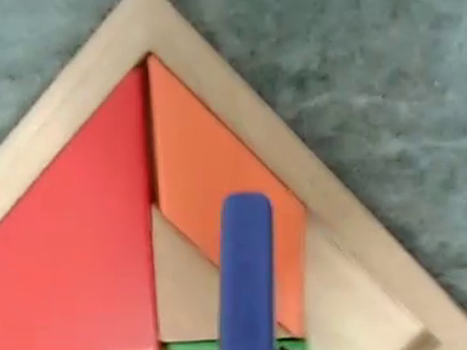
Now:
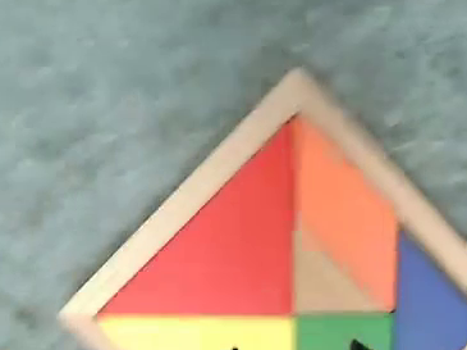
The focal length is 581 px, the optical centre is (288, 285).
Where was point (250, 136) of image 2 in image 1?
[75, 84]
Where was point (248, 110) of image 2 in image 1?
[78, 44]
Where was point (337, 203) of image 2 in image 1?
[214, 184]
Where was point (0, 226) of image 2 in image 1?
out of view
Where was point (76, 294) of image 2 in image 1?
out of view
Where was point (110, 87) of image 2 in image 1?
out of view
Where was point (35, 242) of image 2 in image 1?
out of view
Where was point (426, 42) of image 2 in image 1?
out of view
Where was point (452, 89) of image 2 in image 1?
[381, 13]
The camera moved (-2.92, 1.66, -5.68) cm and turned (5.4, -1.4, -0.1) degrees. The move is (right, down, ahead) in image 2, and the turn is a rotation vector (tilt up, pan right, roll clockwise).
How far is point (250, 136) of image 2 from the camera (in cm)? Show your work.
In image 1: (75, 84)
Lens distortion: small
Without the rotation = (75, 84) rotated by (-5.4, 1.4, 0.1) degrees = (97, 145)
Shift in x = 97 - 250 = -153 px
Pixels from centre = 97 - 288 = -191 px
Depth = (focal length * move right - pixels from centre * move ahead) / shift = (581 * (-2.92) - (-191) * (-5.68)) / (-153) = (-1696.52 - 1084.88) / (-153) = -2781.4 / (-153) = 18.2 cm
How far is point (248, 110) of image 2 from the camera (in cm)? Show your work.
In image 1: (78, 44)
Lens distortion: small
Without the rotation = (78, 44) rotated by (-5.4, 1.4, 0.1) degrees = (101, 107)
Shift in x = 101 - 248 = -147 px
Pixels from centre = 101 - 288 = -187 px
Depth = (focal length * move right - pixels from centre * move ahead) / shift = (581 * (-2.92) - (-187) * (-5.68)) / (-147) = (-1696.52 - 1062.16) / (-147) = -2758.68 / (-147) = 18.8 cm
